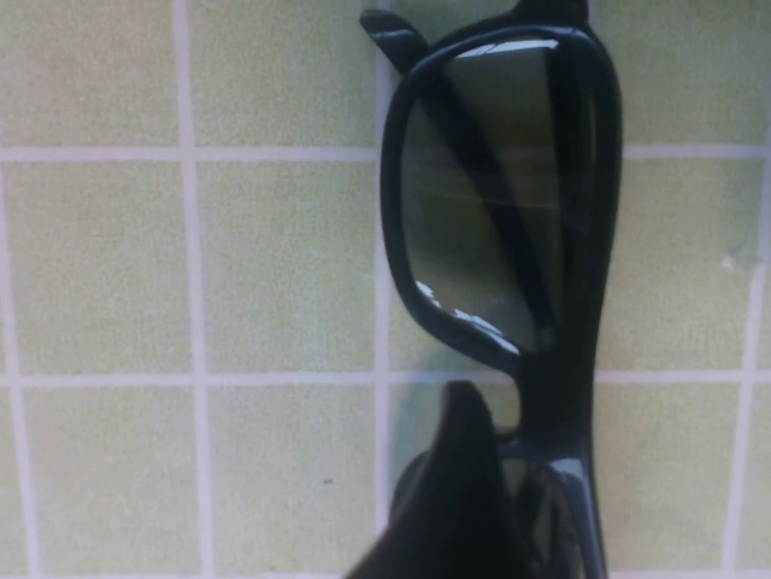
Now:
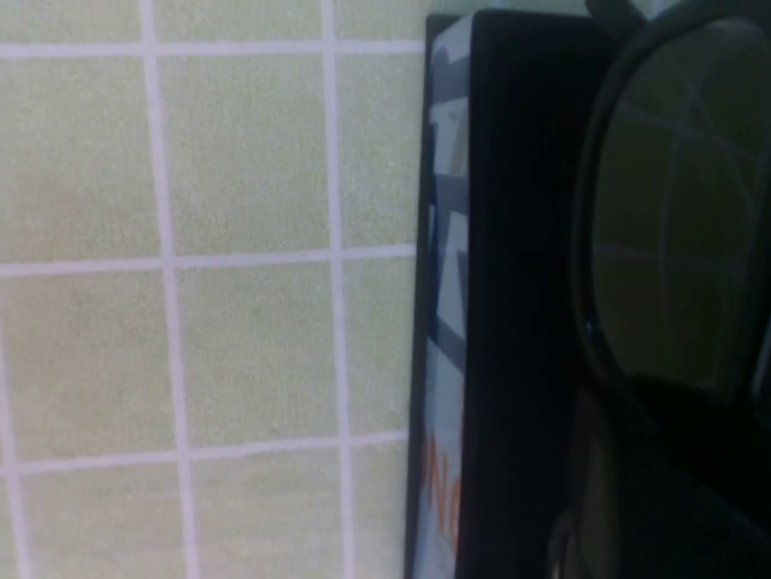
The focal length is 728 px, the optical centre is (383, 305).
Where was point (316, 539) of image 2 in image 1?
out of view
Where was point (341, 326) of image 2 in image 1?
out of view
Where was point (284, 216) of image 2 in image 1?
out of view
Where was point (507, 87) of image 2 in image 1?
out of view
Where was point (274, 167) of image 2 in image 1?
out of view
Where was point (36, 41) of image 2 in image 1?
out of view
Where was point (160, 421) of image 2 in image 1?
out of view
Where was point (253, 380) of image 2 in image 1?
out of view
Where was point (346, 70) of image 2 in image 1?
out of view
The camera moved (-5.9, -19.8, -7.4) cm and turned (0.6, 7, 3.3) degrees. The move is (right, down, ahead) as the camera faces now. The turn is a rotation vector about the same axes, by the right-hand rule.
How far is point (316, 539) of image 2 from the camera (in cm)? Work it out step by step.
Match in image 1: out of view, so can't triangulate
Depth ≈ 18.8 cm
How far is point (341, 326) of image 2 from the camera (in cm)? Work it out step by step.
Match in image 1: out of view, so can't triangulate
Depth ≈ 17.8 cm
